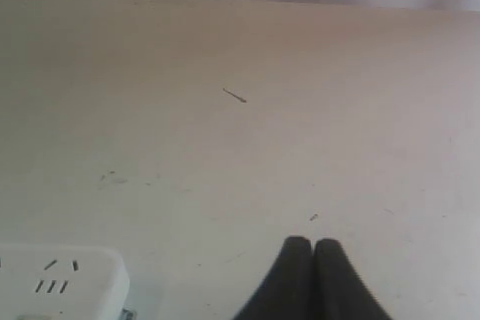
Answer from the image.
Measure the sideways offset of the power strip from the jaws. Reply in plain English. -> Best guess: 4.8 inches left.
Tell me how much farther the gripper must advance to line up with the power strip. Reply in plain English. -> Still 3.7 inches.
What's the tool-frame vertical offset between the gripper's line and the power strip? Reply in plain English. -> Looks like 3.4 inches down.
